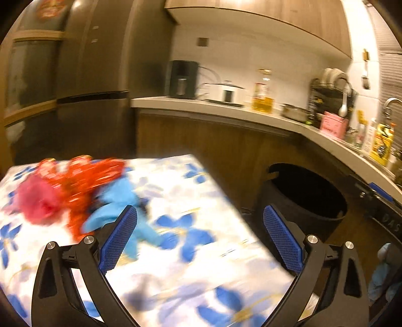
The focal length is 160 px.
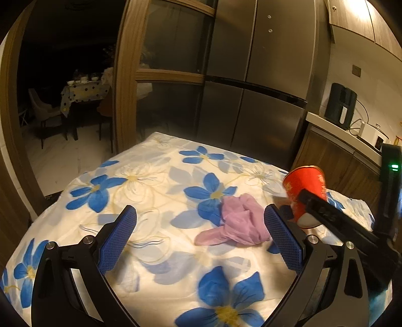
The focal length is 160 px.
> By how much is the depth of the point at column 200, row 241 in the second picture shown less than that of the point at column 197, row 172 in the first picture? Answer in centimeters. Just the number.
27.4
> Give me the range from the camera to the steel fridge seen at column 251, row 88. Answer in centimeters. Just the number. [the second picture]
74.4
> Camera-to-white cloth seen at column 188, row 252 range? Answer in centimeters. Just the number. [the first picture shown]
20.1
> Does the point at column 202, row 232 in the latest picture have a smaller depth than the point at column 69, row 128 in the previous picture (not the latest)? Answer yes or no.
Yes
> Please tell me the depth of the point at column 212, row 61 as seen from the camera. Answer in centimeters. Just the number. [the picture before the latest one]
109.6
